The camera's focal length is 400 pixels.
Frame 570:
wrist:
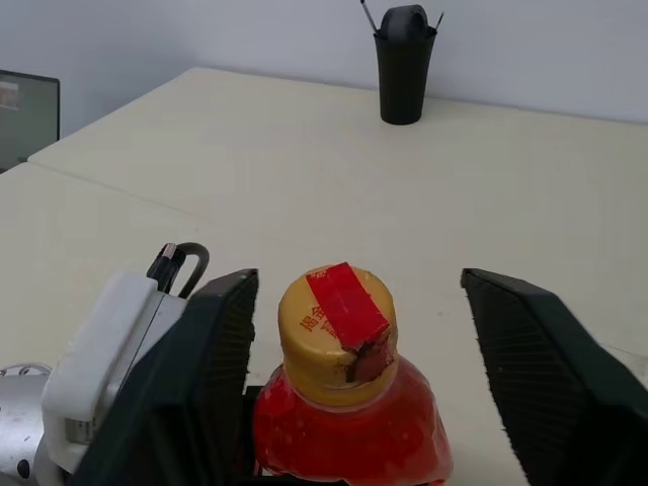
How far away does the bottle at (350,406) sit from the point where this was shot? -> About 9.8 cm.
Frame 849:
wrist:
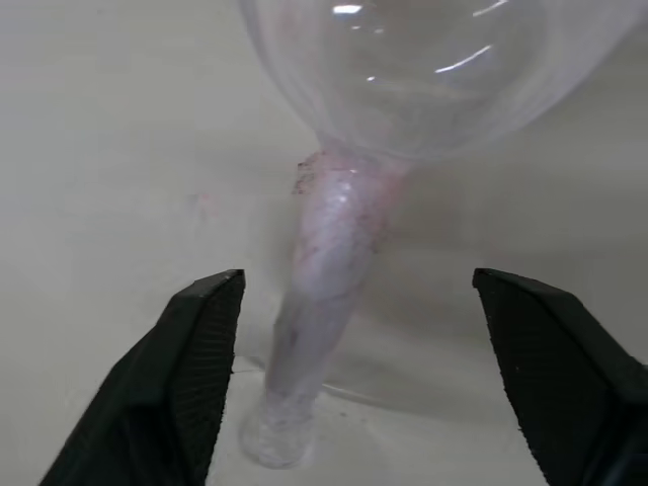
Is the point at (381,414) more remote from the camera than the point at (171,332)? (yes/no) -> Yes.
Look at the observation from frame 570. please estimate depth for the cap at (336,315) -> About 8.8 cm.
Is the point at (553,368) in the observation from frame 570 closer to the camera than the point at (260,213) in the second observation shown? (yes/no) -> Yes.
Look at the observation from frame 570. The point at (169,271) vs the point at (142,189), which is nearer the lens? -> The point at (169,271).
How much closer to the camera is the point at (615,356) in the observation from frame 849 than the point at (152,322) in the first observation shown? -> 5.9 cm.
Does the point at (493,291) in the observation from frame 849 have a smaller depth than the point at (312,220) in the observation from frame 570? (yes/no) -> Yes.
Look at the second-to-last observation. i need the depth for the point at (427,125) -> About 57.0 cm.
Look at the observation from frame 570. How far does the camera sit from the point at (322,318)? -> About 8.8 cm.
